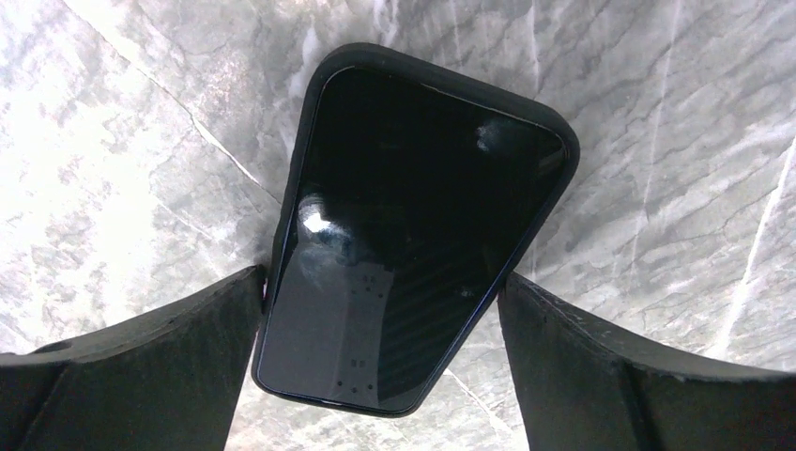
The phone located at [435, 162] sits 2 in from the gripper's fingertips.
